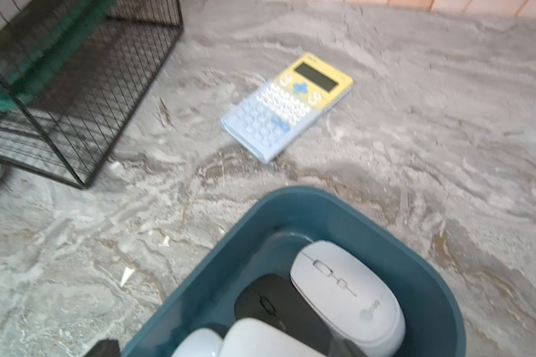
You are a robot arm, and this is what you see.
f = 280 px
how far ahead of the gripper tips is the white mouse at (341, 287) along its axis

11.8cm

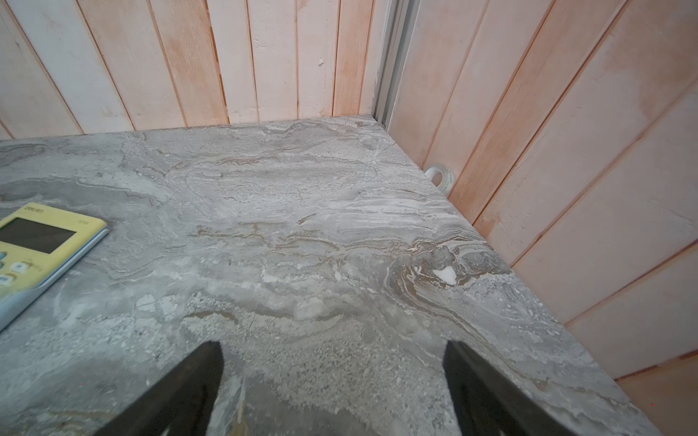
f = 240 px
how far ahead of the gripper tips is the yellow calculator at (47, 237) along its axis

10.7cm

